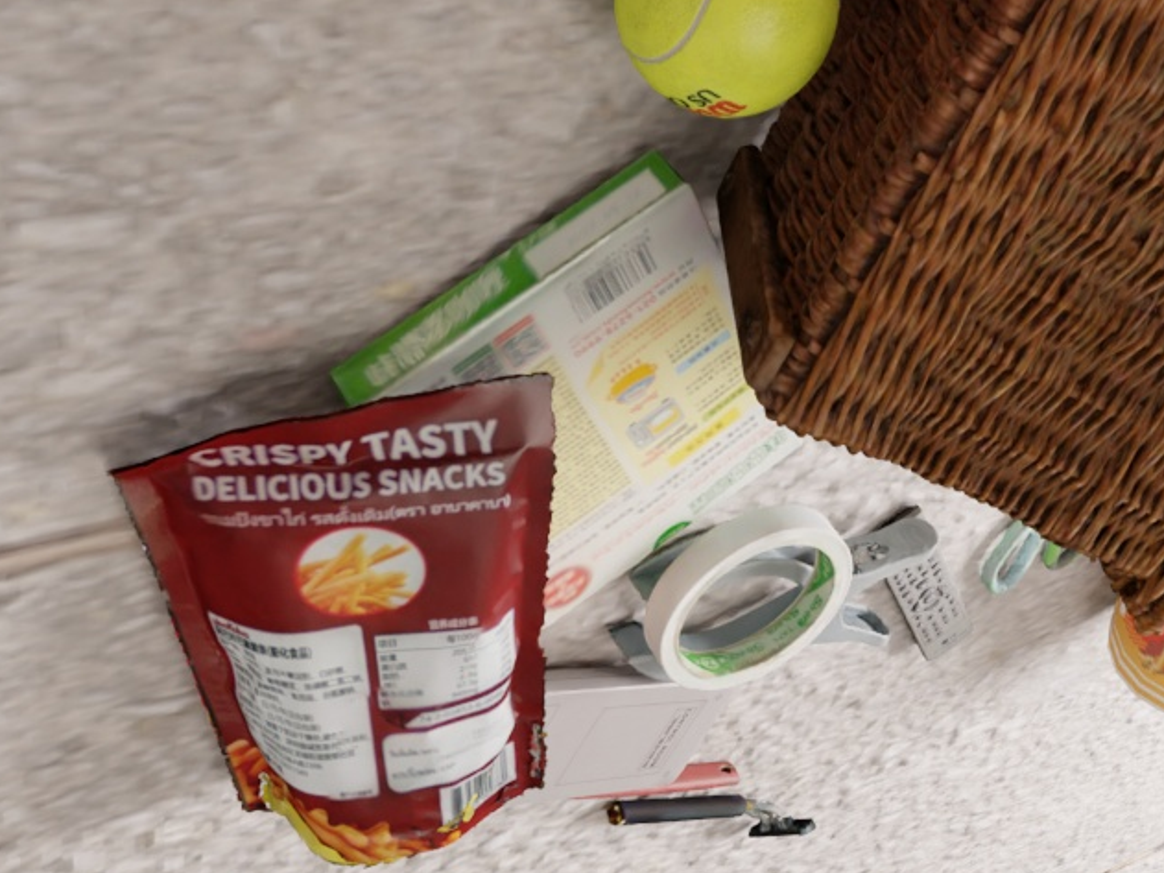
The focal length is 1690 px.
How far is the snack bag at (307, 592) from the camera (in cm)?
59.2
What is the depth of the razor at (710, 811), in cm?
90.7
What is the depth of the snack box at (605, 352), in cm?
61.6
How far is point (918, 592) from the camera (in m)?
0.867
